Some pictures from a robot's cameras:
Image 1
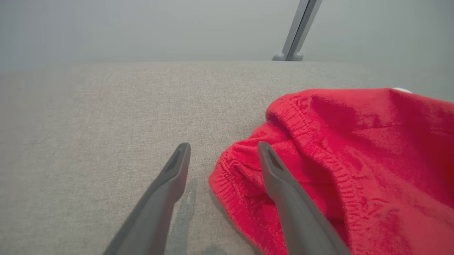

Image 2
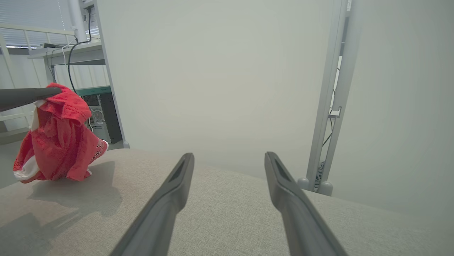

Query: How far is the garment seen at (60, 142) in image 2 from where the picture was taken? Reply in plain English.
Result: The depth is 308 mm.
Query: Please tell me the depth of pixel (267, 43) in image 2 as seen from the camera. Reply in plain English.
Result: Approximately 542 mm.
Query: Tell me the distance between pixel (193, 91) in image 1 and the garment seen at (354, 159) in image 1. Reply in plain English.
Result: That's roughly 182 mm.
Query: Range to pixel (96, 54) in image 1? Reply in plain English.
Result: Its depth is about 467 mm.
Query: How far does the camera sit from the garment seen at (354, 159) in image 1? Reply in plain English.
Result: 131 mm, roughly.
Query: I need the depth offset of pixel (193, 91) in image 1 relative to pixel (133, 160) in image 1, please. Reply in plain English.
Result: 69 mm behind.
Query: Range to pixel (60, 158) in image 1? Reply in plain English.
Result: Roughly 147 mm.
